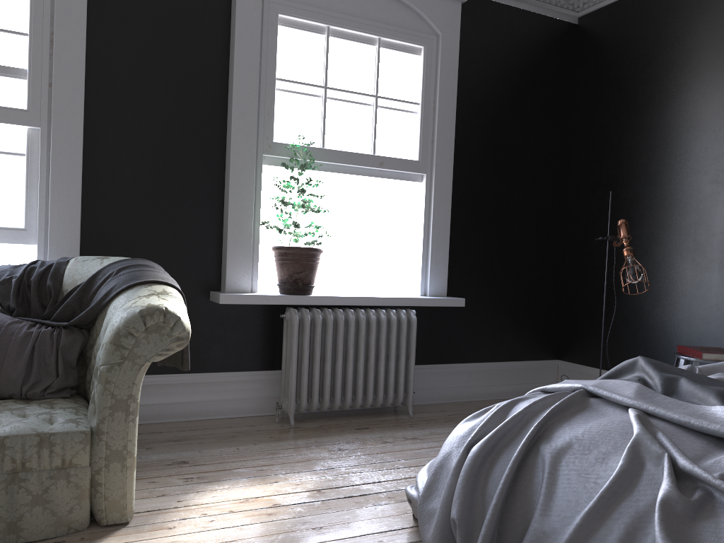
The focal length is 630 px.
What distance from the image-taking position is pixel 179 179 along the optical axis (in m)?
4.32

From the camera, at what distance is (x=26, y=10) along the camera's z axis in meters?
3.80

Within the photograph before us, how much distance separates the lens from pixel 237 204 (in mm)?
4373

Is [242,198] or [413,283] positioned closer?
[242,198]

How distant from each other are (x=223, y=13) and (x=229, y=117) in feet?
2.40

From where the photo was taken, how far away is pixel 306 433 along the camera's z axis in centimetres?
423

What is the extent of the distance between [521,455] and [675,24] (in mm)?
4197

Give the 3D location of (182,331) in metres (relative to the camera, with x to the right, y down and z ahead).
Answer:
(-0.78, 0.21, 2.72)

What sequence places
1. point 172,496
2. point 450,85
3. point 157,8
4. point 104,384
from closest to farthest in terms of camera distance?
point 104,384 < point 172,496 < point 157,8 < point 450,85

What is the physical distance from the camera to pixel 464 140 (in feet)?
17.5

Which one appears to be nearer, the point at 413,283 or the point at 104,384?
the point at 104,384

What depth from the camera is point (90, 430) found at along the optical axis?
2646 millimetres

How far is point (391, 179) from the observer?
4987 mm

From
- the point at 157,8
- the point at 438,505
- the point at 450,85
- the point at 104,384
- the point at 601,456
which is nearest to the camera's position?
the point at 601,456

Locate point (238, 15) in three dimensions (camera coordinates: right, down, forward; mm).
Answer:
(-847, -1841, 4305)

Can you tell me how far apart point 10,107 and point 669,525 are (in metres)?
3.99

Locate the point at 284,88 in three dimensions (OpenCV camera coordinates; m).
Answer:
(-0.56, -1.41, 4.53)

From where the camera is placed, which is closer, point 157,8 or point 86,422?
point 86,422

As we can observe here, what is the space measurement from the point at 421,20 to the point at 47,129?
114 inches

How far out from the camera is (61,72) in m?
3.85

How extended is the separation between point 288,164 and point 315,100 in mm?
521

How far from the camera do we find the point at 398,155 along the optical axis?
4974mm

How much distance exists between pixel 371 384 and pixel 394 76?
239 cm
